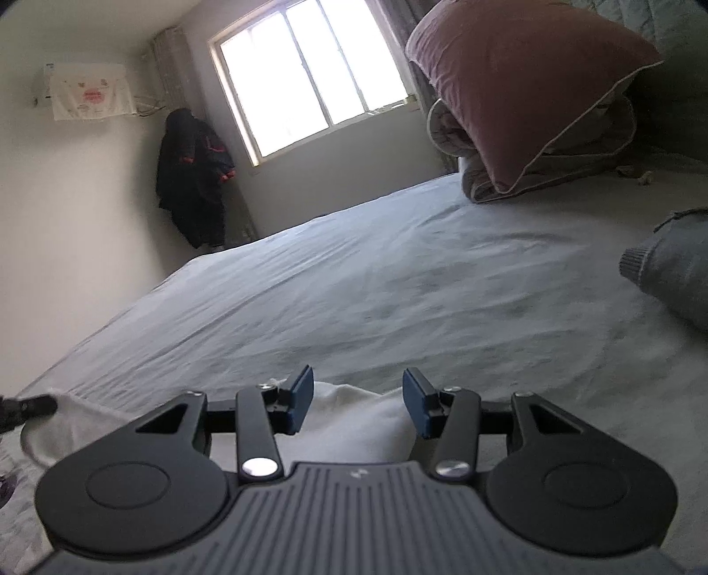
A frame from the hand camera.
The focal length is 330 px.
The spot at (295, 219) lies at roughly 2.49 m from the camera.
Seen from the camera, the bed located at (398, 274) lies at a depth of 0.42 m.
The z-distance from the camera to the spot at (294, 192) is 2.41 m.
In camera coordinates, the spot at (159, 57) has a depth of 1.84 m.
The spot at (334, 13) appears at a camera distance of 1.81 m.
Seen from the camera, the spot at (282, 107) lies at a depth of 2.24 m.
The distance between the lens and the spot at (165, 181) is 2.08 m.
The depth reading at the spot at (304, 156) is 2.29 m.
